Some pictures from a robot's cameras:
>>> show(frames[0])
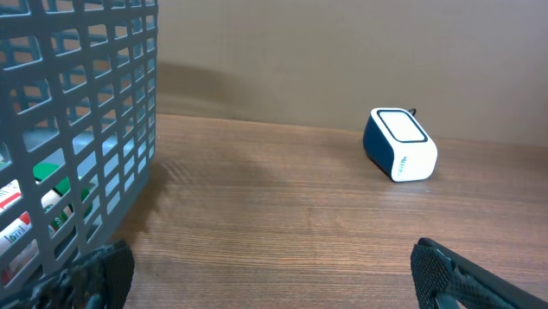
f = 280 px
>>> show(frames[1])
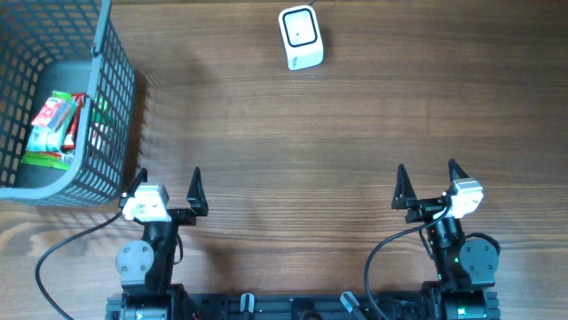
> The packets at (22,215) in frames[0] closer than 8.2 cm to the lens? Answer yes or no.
No
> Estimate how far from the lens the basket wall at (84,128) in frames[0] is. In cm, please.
19.5
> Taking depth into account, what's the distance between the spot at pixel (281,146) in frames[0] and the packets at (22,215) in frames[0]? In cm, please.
41.4
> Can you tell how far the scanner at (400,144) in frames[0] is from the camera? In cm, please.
45.3
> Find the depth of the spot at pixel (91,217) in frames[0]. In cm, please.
22.7
